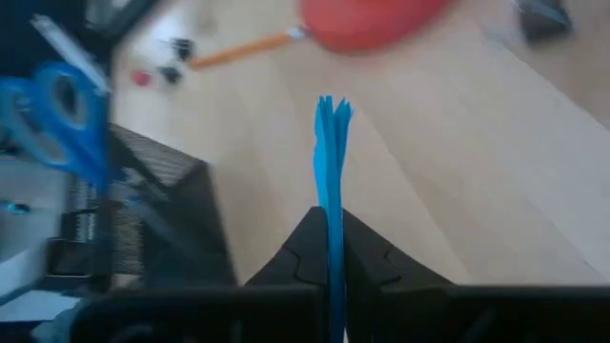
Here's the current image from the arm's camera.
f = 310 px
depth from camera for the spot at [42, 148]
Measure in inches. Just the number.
9
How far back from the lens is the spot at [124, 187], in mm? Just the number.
220
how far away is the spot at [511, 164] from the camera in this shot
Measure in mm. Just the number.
168
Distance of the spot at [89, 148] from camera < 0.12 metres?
no
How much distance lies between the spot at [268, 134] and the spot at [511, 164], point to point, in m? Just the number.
0.18
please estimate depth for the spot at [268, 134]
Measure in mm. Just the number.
279
